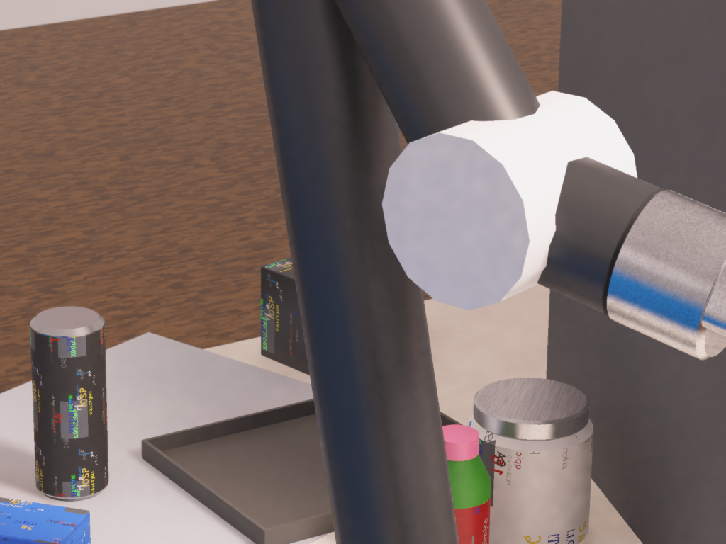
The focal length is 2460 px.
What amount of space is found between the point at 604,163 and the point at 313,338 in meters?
0.208

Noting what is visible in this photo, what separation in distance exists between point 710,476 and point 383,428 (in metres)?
0.354

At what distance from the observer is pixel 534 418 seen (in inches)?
65.76

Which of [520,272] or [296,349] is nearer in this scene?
[520,272]

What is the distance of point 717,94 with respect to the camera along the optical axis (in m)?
1.529

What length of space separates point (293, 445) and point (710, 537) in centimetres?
39.1

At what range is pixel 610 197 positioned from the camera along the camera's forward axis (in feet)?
3.803

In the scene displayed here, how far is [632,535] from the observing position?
5.701 ft

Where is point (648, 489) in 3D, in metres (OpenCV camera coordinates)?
(0.198, 0.151, 1.705)

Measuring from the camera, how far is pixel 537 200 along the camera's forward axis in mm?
1151

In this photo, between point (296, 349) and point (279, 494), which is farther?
point (296, 349)

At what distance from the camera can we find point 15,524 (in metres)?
1.555

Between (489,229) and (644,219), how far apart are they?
7.3 cm

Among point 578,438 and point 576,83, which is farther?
point 576,83

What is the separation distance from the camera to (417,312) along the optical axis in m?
1.315

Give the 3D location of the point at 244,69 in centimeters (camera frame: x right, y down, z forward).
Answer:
(-30.4, -52.3, 633.0)

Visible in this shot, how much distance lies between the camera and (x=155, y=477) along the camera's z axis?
1816mm

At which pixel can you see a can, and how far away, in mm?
(69, 403), 1746 mm
